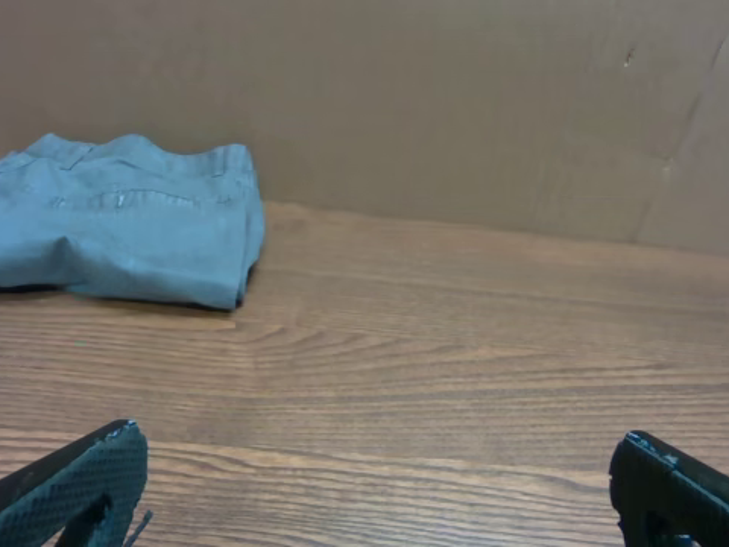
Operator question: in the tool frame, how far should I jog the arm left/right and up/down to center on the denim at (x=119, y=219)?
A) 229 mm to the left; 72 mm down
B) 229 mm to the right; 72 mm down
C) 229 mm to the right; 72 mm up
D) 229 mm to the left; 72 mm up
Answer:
A
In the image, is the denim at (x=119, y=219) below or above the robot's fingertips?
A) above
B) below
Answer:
A
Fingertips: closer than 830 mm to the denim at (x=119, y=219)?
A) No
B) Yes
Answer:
B
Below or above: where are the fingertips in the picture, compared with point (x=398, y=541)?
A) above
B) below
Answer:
A
